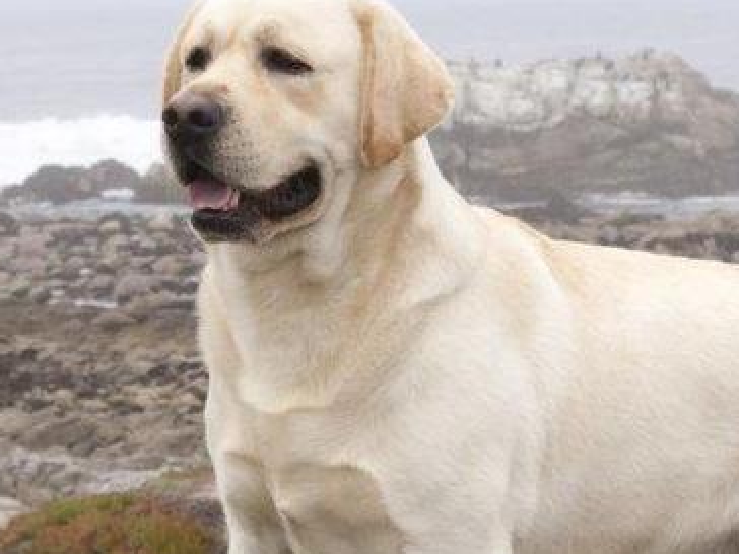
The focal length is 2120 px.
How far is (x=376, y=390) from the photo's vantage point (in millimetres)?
4994

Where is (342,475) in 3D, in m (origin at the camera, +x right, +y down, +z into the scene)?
(-0.06, 0.46, 4.94)

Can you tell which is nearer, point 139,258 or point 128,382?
point 128,382

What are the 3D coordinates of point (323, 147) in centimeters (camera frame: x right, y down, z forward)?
(-11, -30, 497)

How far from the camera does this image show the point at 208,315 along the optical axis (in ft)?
17.7

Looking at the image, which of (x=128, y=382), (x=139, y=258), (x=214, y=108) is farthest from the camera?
(x=139, y=258)

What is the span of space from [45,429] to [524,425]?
73.4ft

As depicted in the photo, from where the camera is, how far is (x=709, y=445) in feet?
17.5

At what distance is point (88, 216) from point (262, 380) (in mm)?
45695

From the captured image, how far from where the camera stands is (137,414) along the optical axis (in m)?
27.7

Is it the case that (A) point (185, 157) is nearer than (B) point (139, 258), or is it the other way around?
(A) point (185, 157)

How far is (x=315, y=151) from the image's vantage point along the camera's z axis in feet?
16.2

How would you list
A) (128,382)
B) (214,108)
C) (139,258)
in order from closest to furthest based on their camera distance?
(214,108), (128,382), (139,258)

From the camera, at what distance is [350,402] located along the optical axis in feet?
16.4

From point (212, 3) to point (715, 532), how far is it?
1.83 meters

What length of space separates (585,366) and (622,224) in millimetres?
41181

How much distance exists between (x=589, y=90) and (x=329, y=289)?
6240 centimetres

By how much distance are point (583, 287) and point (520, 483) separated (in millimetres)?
620

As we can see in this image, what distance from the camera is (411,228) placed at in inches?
202

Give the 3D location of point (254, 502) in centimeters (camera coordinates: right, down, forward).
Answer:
(-28, 55, 515)

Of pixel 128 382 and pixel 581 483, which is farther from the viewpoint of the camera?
pixel 128 382

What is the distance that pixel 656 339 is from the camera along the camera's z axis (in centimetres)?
542

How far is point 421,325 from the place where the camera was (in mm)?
5056
